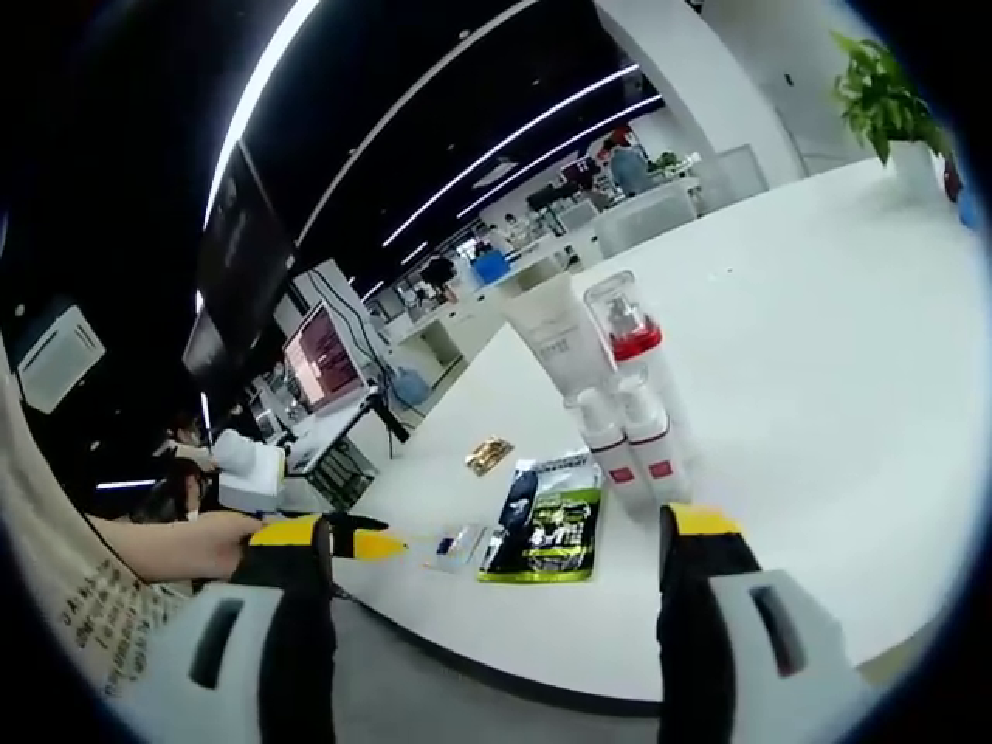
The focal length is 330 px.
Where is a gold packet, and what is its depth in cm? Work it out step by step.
Pixel: (484, 458)
Edge pixels: (473, 469), (501, 440)
Size in pixels = √((501 - 473)² + (469 - 440)²) = 40 px
Physical size ≈ 5.8 cm
Distance from the camera = focal length × physical size / size in pixels = 330 × 5.8 / 40 = 47.9 cm
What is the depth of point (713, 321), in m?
0.369
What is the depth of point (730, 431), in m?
0.225
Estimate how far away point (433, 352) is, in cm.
396.9
